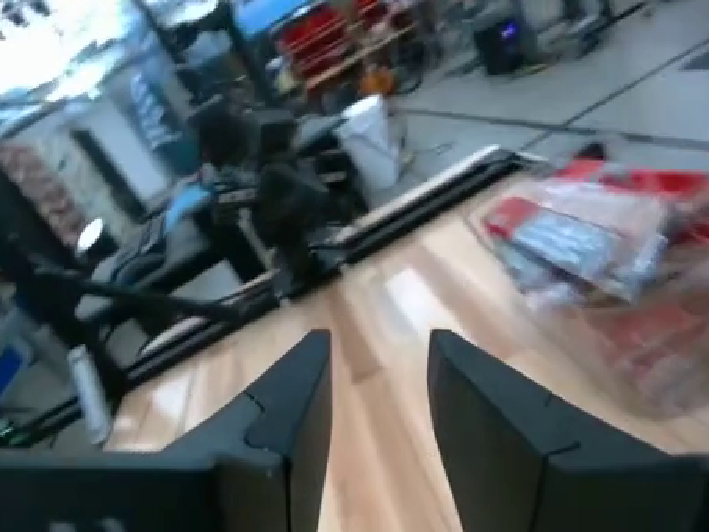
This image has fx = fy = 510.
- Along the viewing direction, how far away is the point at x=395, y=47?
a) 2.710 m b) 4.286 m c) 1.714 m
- b) 4.286 m
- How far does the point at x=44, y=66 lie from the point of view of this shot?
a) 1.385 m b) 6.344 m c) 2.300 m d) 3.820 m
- d) 3.820 m
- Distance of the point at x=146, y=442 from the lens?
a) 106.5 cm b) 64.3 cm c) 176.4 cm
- b) 64.3 cm
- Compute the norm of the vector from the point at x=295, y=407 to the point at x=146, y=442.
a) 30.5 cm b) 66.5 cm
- b) 66.5 cm
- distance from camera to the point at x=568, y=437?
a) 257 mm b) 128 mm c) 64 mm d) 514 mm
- c) 64 mm
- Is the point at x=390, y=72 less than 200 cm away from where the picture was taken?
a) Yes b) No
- b) No
